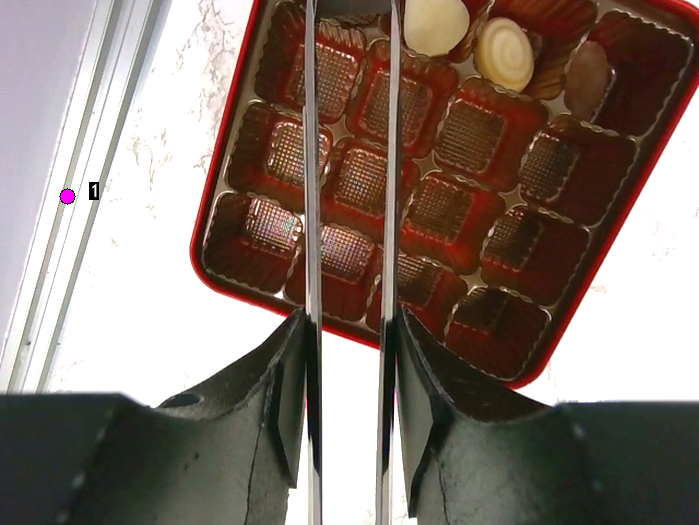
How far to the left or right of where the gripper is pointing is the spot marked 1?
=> Left by 6.8 inches
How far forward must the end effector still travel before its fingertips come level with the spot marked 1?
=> About 4.6 inches
